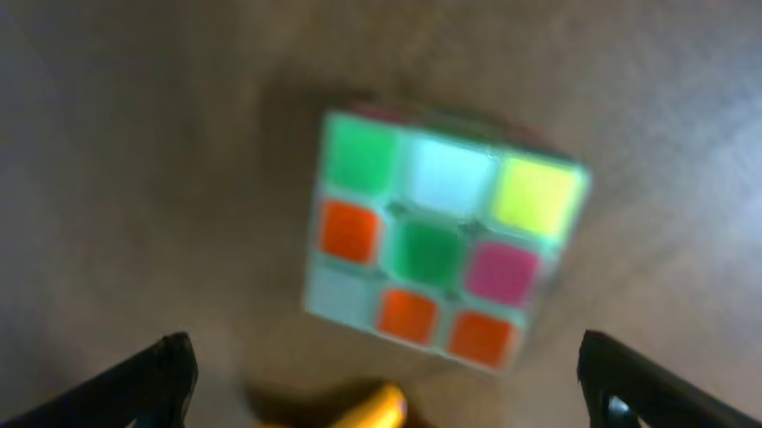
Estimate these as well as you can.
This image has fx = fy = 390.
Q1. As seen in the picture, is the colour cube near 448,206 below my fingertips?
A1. no

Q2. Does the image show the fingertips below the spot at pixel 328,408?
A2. no

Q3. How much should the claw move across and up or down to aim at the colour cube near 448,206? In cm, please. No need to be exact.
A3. right: 2; up: 4

